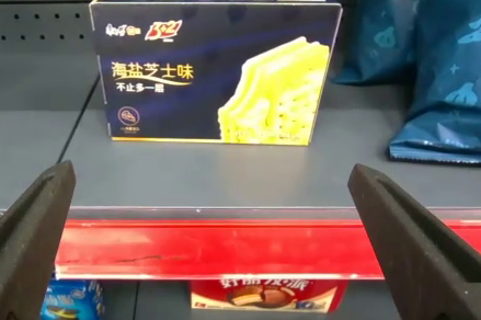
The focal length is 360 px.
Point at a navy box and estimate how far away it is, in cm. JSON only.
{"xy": [217, 69], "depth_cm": 28.3}
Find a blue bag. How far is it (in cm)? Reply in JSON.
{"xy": [465, 69], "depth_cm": 27.0}
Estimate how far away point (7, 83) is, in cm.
39.5
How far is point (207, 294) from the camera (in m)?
0.632
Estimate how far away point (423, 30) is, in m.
0.338
